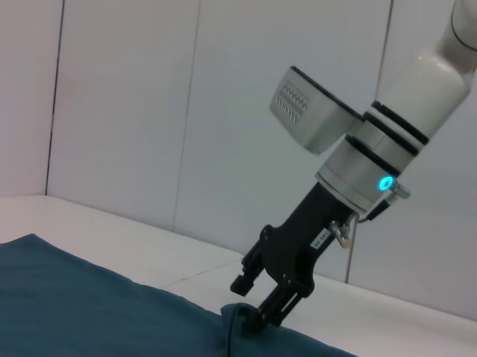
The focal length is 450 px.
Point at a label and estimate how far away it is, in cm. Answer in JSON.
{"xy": [325, 233], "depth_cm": 45.1}
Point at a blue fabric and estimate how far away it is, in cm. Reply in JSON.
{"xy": [67, 306], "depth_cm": 53.8}
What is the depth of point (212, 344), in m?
0.49
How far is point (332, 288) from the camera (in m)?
0.76
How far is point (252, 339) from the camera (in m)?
0.50
